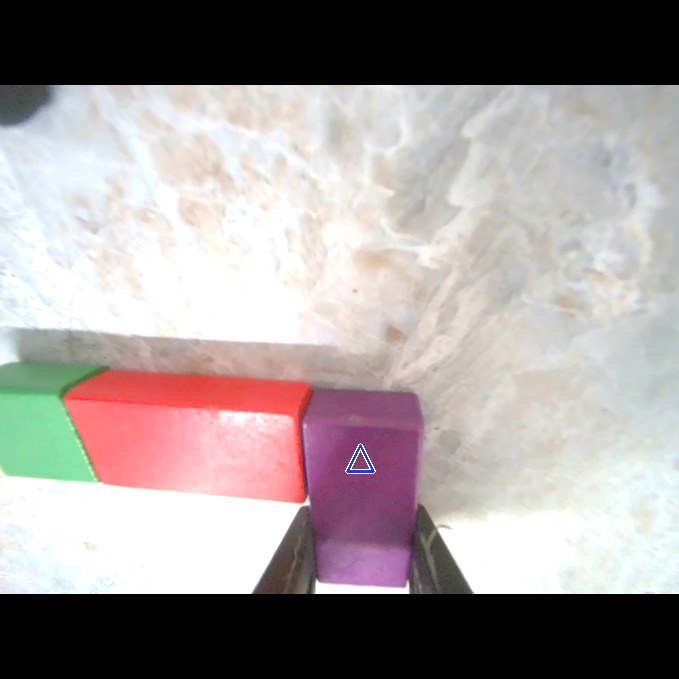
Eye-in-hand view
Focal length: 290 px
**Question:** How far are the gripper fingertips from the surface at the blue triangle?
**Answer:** approx. 0.035 m

